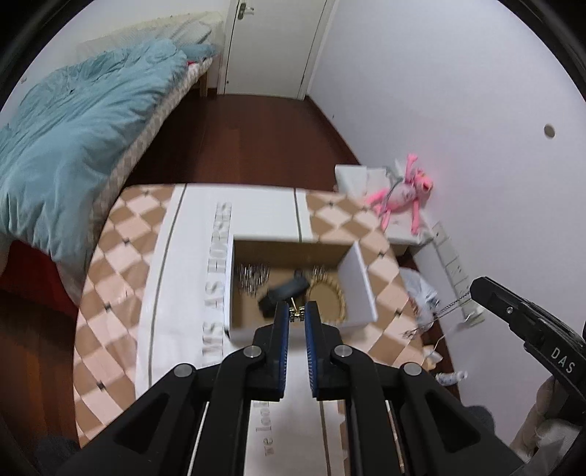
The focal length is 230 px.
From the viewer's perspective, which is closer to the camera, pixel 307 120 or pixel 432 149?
pixel 432 149

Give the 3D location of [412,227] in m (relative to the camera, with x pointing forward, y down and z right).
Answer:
(0.864, -0.089, 0.504)

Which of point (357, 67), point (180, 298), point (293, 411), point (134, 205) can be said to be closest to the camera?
point (293, 411)

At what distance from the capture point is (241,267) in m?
0.332

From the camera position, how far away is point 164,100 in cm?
64.8

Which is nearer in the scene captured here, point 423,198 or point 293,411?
point 293,411

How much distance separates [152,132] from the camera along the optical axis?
573 millimetres

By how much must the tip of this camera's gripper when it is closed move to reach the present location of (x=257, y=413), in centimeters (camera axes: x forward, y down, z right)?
(9.5, 17.2, -4.7)

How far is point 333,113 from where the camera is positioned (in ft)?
5.208

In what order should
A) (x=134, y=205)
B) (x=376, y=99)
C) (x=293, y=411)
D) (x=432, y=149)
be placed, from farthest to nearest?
(x=376, y=99)
(x=432, y=149)
(x=134, y=205)
(x=293, y=411)

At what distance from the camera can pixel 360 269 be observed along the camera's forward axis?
304 millimetres

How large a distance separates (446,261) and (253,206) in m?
0.788

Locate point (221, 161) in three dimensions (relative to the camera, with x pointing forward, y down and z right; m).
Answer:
(1.177, -0.501, -0.419)

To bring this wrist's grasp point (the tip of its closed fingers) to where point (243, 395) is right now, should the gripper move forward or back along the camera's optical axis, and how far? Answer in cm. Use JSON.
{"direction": "back", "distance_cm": 7.0}

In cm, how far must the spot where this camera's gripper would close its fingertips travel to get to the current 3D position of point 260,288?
20.3

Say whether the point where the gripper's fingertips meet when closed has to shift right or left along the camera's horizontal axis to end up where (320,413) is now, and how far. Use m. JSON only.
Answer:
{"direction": "right", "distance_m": 0.035}

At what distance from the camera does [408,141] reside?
2.924ft

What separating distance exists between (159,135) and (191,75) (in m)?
0.499

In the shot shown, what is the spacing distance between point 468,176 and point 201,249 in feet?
2.908

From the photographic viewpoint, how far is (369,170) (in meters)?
1.003

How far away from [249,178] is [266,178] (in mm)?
89

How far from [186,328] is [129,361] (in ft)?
0.336

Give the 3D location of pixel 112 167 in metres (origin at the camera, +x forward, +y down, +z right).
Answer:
(0.380, -0.196, -0.437)

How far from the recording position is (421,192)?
0.794m

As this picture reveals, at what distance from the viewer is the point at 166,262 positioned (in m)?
0.312

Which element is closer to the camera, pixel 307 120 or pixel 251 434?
pixel 251 434

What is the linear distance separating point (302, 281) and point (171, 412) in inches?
9.59
